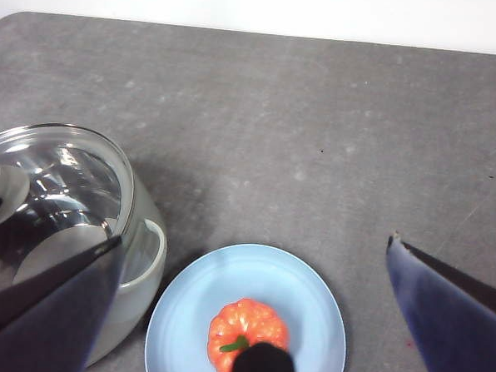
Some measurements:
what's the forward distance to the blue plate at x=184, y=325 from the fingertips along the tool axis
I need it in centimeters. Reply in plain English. 21 centimetres.
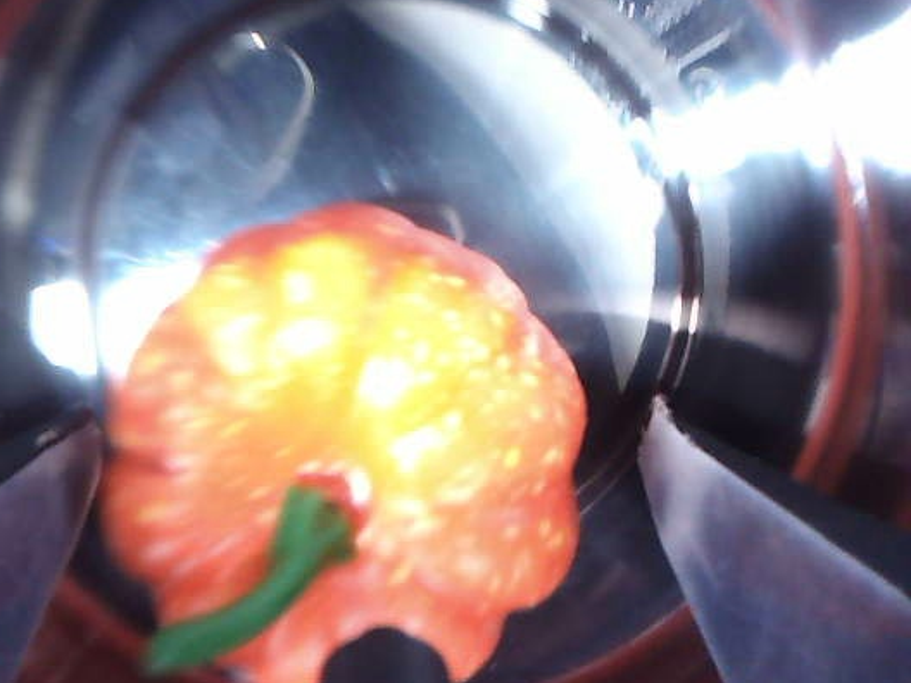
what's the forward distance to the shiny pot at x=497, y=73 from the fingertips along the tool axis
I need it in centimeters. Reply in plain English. 3 centimetres.
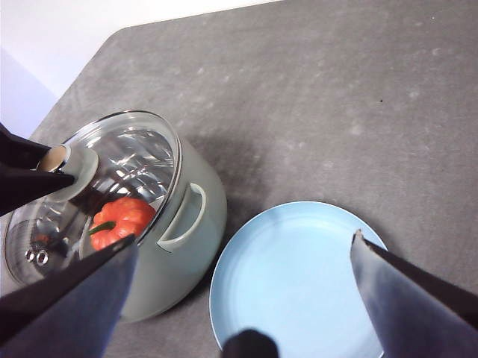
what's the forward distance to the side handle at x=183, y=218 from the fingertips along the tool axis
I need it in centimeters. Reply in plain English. 19 centimetres.
